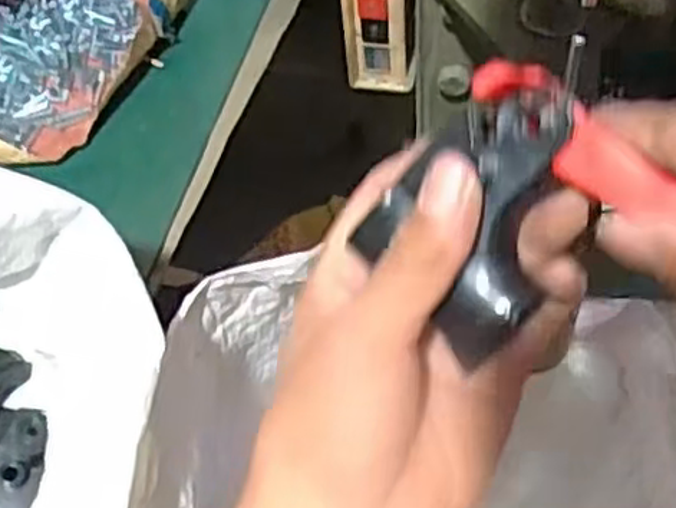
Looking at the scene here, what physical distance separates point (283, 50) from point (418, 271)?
43.5 cm

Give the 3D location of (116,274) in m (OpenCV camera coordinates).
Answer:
(-0.096, 0.009, 0.404)

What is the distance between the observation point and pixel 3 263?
1.332 ft

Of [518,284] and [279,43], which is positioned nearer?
[518,284]

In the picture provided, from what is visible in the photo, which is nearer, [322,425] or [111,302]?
[322,425]

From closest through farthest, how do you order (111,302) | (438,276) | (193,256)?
(438,276) → (111,302) → (193,256)

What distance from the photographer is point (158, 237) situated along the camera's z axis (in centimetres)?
57.0

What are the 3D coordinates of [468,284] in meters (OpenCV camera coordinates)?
(0.039, 0.009, 0.270)

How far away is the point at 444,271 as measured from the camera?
0.256 metres

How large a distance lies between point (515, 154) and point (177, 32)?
449 mm

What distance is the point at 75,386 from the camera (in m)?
0.422

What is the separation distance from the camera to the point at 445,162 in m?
0.251

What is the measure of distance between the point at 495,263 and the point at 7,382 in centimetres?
33.5

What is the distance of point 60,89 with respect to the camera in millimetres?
630

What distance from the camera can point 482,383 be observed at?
27.8 cm

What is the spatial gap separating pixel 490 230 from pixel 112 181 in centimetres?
37.7

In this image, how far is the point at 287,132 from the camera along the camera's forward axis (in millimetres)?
641

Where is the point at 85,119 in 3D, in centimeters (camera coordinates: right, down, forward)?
(-16.8, -8.9, 62.0)

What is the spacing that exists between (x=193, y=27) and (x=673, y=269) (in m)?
0.498

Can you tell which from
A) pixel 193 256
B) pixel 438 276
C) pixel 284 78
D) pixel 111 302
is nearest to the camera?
pixel 438 276

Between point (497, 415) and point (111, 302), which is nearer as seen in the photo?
point (497, 415)

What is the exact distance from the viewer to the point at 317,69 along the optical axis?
66.5 centimetres
